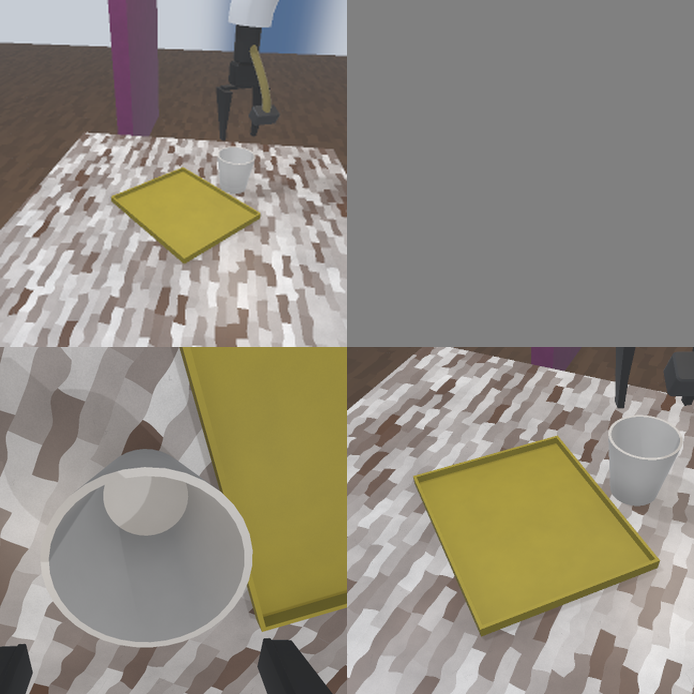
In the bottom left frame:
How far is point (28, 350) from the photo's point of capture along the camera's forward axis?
0.15 m

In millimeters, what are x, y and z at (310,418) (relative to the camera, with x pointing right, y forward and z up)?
(73, 178, 55)

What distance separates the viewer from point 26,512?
0.19m

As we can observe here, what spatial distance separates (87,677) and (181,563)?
147 millimetres

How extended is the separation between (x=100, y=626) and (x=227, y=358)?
13.9 cm

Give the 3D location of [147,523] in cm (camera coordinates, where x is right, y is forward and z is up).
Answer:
(-1.5, 19.5, -0.2)

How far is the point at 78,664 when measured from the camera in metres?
0.24

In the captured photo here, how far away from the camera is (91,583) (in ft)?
0.48

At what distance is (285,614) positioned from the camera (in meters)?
0.23

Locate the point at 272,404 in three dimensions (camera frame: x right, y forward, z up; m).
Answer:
(0.052, 0.174, 0.060)

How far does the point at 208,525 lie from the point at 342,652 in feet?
0.60

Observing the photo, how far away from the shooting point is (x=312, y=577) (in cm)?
22.4

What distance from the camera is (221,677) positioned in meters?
0.26

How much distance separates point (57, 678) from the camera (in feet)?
0.82

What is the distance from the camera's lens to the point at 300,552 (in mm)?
215

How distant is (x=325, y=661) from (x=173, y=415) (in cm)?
22.5
